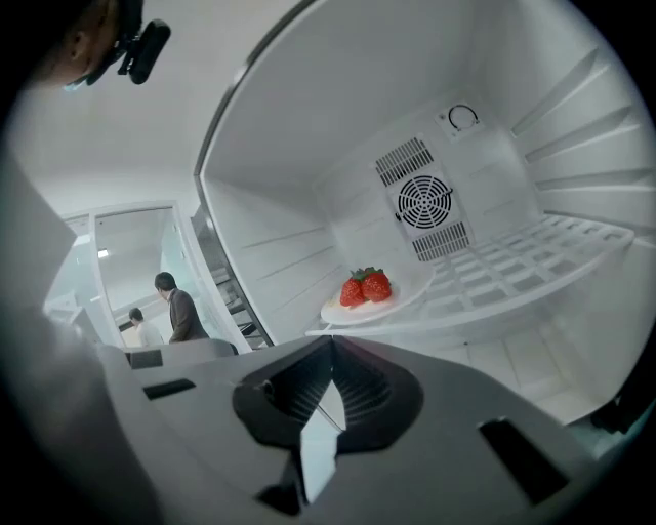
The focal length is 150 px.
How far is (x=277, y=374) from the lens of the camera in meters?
0.05

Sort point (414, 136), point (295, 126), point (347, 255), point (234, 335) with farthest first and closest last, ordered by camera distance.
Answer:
point (234, 335)
point (347, 255)
point (414, 136)
point (295, 126)

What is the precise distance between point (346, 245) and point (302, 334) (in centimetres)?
18.0

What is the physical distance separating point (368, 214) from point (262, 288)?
20.3 centimetres

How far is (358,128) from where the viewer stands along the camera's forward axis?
0.18 metres

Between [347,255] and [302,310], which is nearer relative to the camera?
[302,310]

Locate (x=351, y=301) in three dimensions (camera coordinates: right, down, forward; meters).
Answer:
(0.021, 0.049, 0.172)

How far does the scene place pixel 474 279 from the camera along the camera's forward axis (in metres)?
0.12

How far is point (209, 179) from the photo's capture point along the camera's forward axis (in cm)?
14.1

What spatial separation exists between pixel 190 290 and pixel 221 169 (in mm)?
1742

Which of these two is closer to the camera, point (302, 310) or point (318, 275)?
point (302, 310)

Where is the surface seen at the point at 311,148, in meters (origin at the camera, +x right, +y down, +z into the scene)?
(-0.028, -0.149, 0.181)

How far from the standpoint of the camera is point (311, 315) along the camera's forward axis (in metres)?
0.20

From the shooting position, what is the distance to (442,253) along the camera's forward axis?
8.56 inches

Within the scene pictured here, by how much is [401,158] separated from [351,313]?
0.768 ft

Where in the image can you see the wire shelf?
(513,256)

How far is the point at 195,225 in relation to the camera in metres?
1.43

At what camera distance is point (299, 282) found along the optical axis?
203 mm
